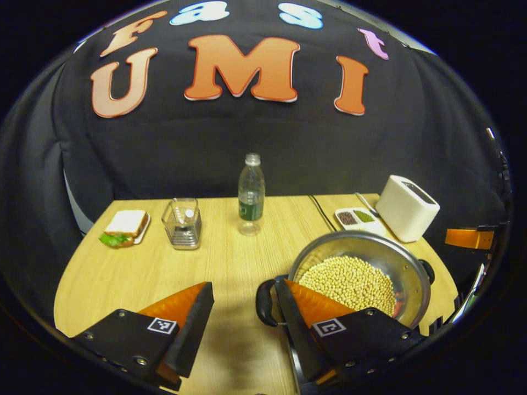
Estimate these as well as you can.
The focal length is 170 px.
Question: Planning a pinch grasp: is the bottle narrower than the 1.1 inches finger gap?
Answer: Nope.

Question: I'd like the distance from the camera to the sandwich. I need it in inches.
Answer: 15.9 inches.

